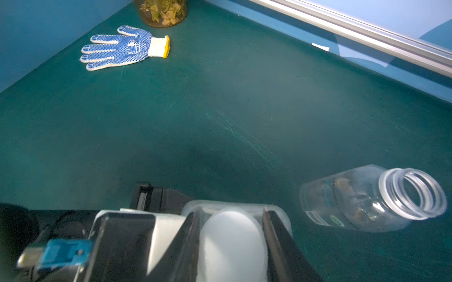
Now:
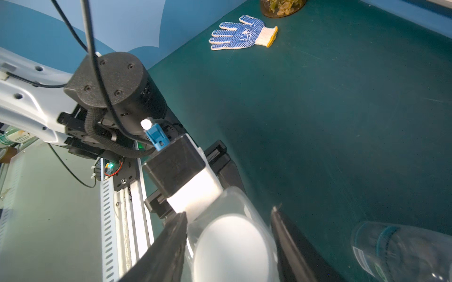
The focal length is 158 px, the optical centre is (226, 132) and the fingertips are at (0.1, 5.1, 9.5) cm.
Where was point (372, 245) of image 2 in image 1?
[323, 202]
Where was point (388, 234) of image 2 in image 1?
[331, 187]
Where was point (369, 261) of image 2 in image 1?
[324, 216]
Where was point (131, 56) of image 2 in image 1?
out of view
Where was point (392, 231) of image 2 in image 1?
[332, 183]
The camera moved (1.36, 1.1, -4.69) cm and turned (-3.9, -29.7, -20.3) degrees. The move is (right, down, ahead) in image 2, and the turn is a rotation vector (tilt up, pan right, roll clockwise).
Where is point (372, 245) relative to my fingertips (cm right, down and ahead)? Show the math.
In image 1: (323, 202)
Lens distortion: small
With the camera's turn undone = (323, 202) rotated by (3.9, 29.7, 20.3) degrees = (435, 292)
Parallax in x = 435 - 372 = 63 px
Pixels from centre = 435 - 226 = 209 px
Depth = (focal length · move right - pixels from centre · move ahead) / parallax = (158 · 1.36 - 209 · (-4.69)) / 63 = (214.88 - (-980.21)) / 63 = 1195.09 / 63 = 19.0 cm
Right of the camera ≈ 17.5 cm
Down from the camera ≈ 12.8 cm
From the fingertips = (right, down, depth) - fingertips = (17.5, 12.8, 19.0) - (0.1, 5.1, 9.5) = (17.4, 7.7, 9.5) cm
Between the fingers? no
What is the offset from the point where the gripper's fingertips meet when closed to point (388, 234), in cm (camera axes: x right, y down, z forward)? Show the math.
In image 1: (331, 187)
Lens distortion: small
With the camera's turn undone = (331, 187) rotated by (3.9, 29.7, 20.3) degrees = (467, 284)
Parallax in x = 467 - 388 = 79 px
Pixels from centre = 467 - 226 = 241 px
Depth = (focal length · move right - pixels from centre · move ahead) / parallax = (158 · 1.36 - 241 · (-4.69)) / 79 = (214.88 - (-1130.29)) / 79 = 1345.17 / 79 = 17.0 cm
Right of the camera ≈ 17.4 cm
Down from the camera ≈ 10.3 cm
From the fingertips = (right, down, depth) - fingertips = (17.4, 10.3, 17.0) - (0.1, 5.1, 9.5) = (17.3, 5.2, 7.5) cm
Between the fingers? no
